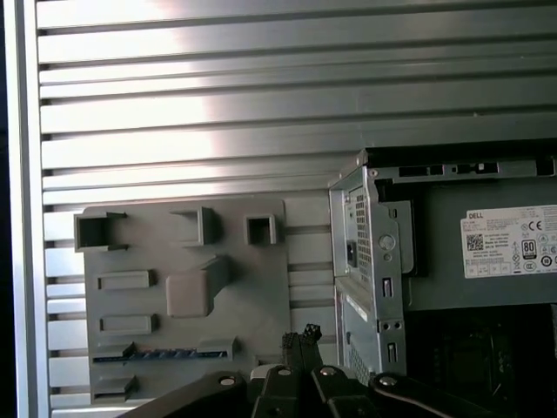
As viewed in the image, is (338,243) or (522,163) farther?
(338,243)

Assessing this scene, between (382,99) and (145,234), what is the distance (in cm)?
29.6

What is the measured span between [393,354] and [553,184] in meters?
0.15

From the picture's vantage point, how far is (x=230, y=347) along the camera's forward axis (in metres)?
0.34

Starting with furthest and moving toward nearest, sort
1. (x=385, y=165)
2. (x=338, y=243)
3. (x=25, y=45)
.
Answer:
(x=25, y=45), (x=338, y=243), (x=385, y=165)

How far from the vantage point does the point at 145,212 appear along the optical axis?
0.37m

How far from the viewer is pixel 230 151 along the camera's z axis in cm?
37.8

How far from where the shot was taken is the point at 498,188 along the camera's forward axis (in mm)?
216

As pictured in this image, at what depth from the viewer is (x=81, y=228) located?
0.34 m

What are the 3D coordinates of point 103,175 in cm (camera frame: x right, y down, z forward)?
(-19.2, -4.2, 37.9)

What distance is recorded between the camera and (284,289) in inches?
14.48

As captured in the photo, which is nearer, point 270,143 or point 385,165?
point 385,165

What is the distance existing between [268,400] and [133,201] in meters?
0.33

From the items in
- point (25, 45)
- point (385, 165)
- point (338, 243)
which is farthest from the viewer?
point (25, 45)

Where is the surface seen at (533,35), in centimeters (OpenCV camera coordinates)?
(28.4, -19.8, 37.8)

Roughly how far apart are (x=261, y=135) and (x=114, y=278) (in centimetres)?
21.8

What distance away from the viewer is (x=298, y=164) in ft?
1.24

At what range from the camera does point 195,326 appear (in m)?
0.37

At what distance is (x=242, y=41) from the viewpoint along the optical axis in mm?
380

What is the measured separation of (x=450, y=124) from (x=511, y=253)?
0.21 meters

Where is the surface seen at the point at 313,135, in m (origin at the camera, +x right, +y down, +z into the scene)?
(0.040, -0.085, 0.377)

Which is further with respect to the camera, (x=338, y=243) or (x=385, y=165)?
(x=338, y=243)

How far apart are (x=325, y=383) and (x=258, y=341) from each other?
0.882 ft
